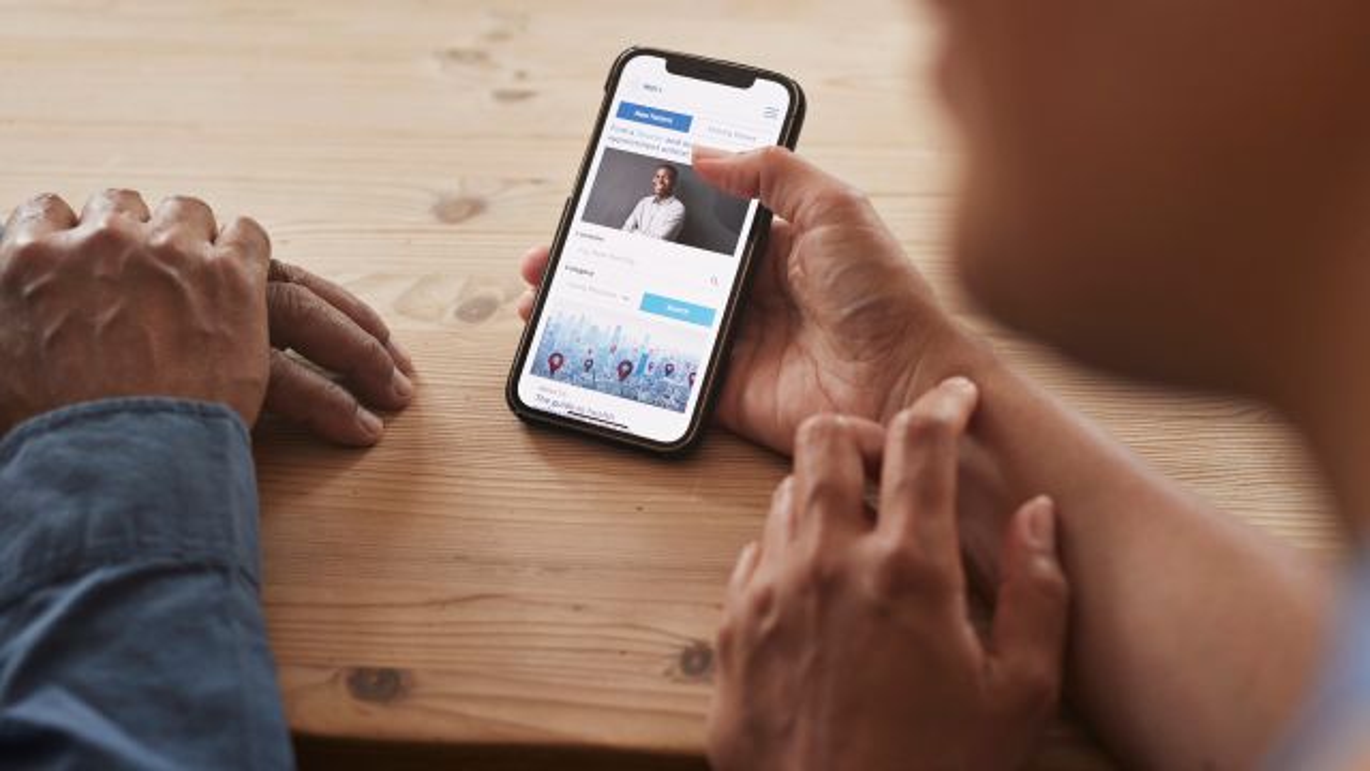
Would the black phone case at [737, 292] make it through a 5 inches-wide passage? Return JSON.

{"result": true}

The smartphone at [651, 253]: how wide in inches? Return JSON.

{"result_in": 2.8}

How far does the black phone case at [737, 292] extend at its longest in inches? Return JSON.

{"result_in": 5.7}

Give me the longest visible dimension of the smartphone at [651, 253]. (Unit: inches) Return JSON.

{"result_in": 5.5}

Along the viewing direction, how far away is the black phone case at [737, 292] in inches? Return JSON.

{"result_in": 28.8}

